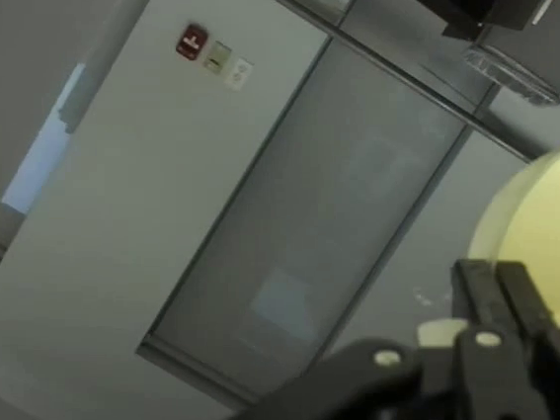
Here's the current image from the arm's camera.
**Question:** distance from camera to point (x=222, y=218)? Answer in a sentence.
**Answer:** The distance from the camera to point (x=222, y=218) comes out to 3.0 m.

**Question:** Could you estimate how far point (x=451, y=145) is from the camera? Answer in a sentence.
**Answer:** Seen from the camera, point (x=451, y=145) lies at a depth of 2.9 m.

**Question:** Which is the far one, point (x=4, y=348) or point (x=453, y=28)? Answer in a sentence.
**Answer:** As for point (x=4, y=348) and point (x=453, y=28), the farther away is point (x=4, y=348).

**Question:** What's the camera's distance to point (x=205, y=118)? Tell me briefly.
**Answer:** The distance between the lens and point (x=205, y=118) is 2.9 m.

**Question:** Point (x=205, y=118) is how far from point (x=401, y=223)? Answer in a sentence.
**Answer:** A string stretched from point (x=401, y=223) to point (x=205, y=118) would measure 0.9 m.

